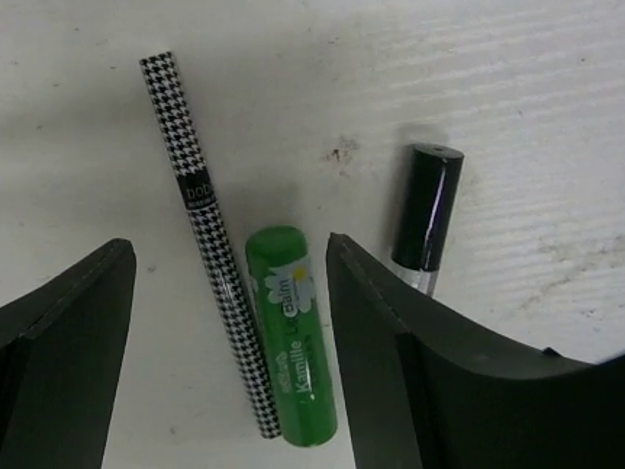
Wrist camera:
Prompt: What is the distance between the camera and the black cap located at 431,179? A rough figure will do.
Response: The black cap located at 431,179 sits about 15 cm away.

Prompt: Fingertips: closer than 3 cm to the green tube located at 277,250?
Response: Yes.

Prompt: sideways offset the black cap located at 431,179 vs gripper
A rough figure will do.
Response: Around 5 cm to the right.

